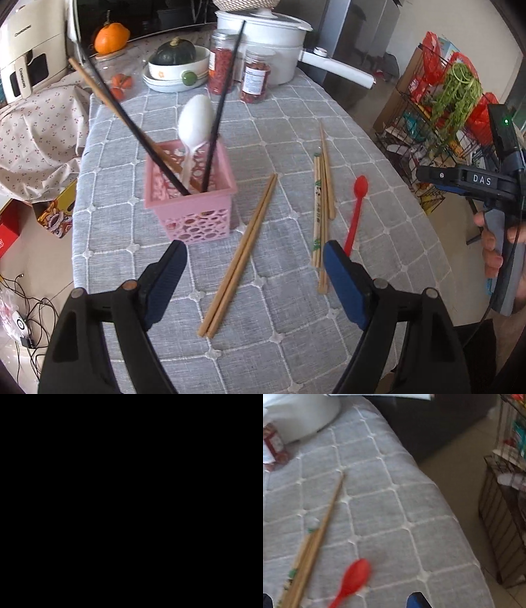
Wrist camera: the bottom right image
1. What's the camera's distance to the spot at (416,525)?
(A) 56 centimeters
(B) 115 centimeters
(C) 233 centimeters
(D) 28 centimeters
D
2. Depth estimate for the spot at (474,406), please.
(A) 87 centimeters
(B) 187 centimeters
A
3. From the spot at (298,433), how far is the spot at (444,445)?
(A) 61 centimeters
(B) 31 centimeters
A
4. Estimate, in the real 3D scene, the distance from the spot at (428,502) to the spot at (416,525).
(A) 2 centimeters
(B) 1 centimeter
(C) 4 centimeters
C
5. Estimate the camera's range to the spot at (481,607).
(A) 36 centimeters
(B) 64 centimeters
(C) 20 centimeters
C
